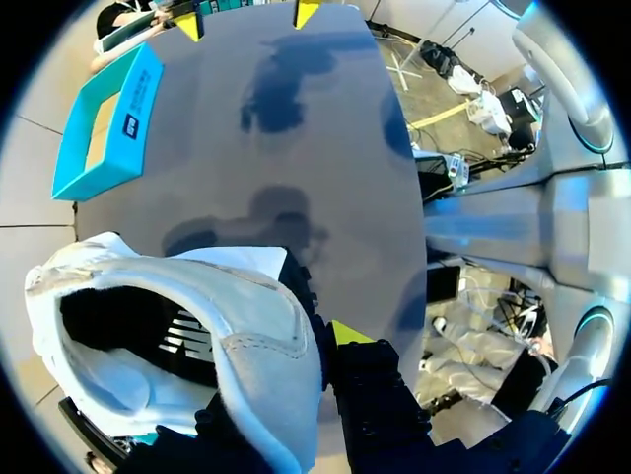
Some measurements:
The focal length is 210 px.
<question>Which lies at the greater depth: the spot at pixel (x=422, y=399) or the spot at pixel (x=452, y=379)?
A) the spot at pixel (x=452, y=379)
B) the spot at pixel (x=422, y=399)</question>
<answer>B) the spot at pixel (x=422, y=399)</answer>
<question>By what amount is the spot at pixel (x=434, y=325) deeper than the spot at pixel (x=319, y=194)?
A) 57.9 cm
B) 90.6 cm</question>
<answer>B) 90.6 cm</answer>
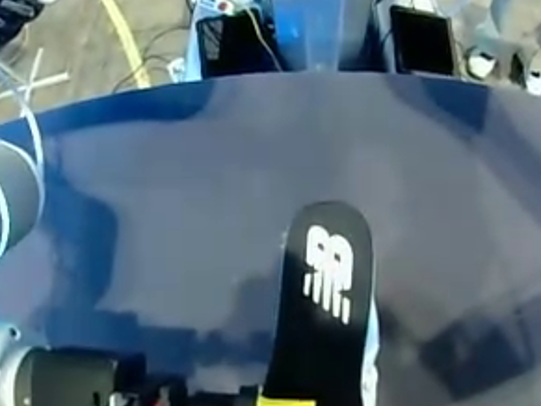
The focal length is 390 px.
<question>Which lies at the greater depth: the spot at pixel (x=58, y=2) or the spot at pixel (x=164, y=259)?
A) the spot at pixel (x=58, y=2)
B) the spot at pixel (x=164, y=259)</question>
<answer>A) the spot at pixel (x=58, y=2)</answer>
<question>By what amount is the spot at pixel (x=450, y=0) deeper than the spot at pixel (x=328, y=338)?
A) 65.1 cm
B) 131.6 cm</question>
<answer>B) 131.6 cm</answer>
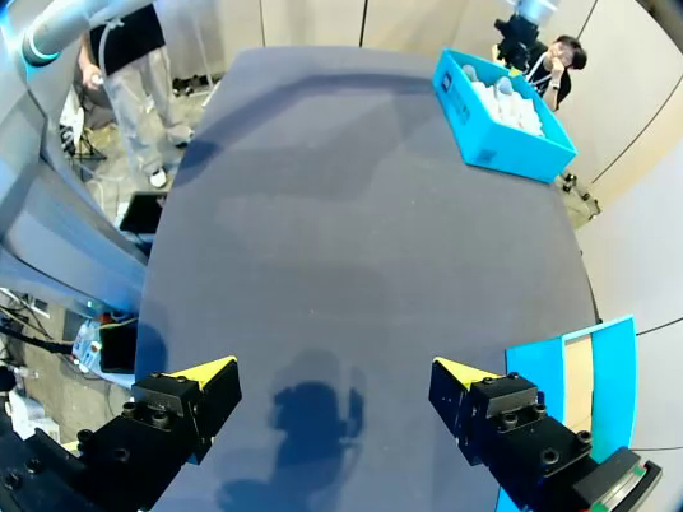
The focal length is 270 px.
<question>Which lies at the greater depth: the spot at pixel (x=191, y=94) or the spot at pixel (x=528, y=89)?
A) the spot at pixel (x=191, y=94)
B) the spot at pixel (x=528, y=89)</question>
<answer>A) the spot at pixel (x=191, y=94)</answer>
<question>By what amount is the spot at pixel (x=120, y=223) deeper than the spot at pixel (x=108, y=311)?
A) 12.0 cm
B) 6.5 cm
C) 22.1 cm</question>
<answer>C) 22.1 cm</answer>
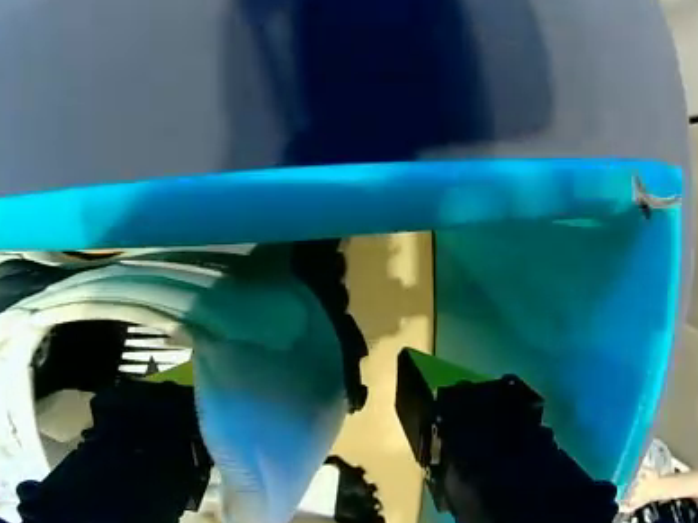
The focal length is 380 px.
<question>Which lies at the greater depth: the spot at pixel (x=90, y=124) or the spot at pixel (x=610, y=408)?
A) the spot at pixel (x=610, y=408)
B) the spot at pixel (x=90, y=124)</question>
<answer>B) the spot at pixel (x=90, y=124)</answer>
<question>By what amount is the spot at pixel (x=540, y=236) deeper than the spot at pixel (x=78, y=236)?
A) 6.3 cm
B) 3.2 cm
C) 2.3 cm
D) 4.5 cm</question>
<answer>D) 4.5 cm</answer>
